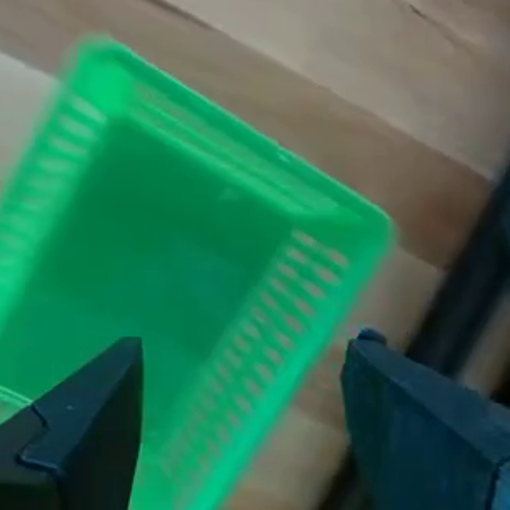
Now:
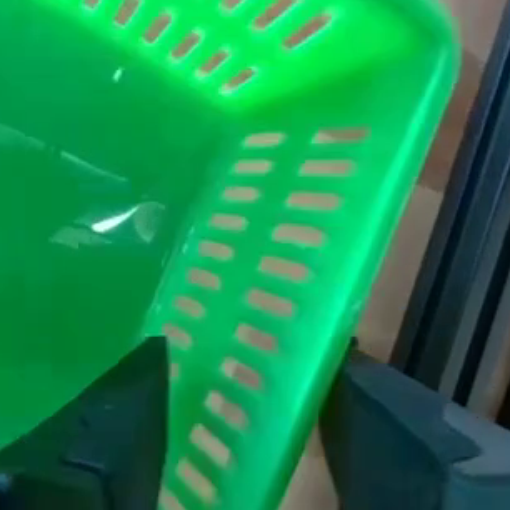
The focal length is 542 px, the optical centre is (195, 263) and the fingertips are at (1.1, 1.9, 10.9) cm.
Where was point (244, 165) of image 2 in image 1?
[294, 253]
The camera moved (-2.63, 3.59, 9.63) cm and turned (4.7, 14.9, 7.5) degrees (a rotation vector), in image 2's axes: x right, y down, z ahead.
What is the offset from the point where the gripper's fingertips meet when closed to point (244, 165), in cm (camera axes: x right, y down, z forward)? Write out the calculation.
In image 1: (294, 253)
Lens distortion: small
Without the rotation = (294, 253) rotated by (-4.7, -14.9, -7.5) degrees = (153, 294)
Parallax in y = 294 − 165 = 129 px
Pixels from centre = 294 − 263 = 31 px
Depth = (focal length × move down − pixels from centre × move ahead) / parallax = (542 × 3.59 − 31 × 9.63) / 129 = (1945.78 − 298.53) / 129 = 1647.25 / 129 = 12.8 cm
Right of the camera = (x − centre x) × depth / focal length = (244 − 195) × 12.8 / 542 = 1.2 cm
Down from the camera = (y − centre y) × depth / focal length = (165 − 263) × 12.8 / 542 = -2.3 cm
Offset = (right, down, depth) − fingertips = (1.2, -2.3, 12.8) − (1.1, 1.9, 10.9) = (0.1, -4.2, 1.9) cm
Is that point where the fingertips would close? no
